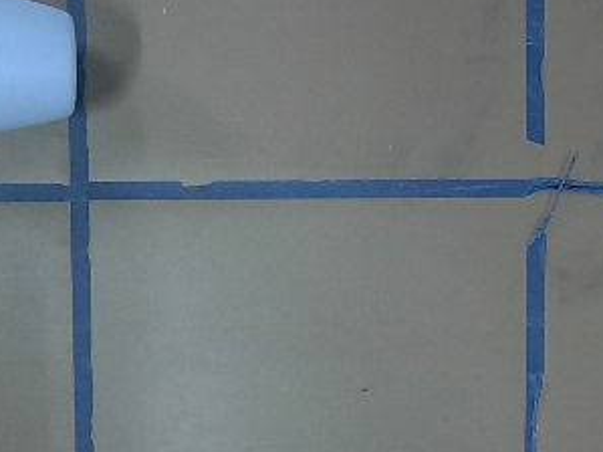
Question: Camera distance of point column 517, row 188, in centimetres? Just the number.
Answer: 48.9

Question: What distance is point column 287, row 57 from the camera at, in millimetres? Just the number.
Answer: 500

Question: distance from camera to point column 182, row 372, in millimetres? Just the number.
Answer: 522

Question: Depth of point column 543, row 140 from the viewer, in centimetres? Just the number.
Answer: 48.5

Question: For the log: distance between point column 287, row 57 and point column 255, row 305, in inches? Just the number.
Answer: 5.3

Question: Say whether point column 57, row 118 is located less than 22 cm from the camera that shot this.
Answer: no

